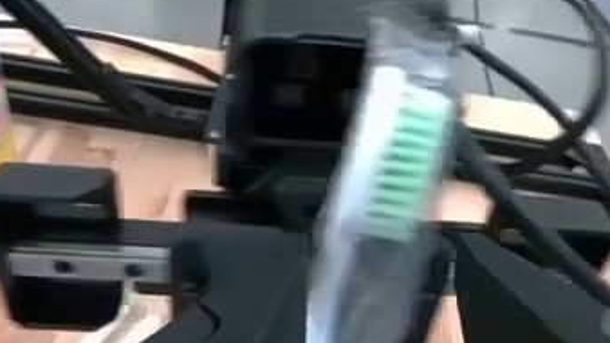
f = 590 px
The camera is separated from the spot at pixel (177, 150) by 23 inches.
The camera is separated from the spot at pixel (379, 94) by 4 inches.
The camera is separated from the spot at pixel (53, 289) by 7 inches.
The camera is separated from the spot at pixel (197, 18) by 105 inches.
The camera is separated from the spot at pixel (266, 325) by 3 inches.
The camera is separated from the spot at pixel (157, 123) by 23 inches.
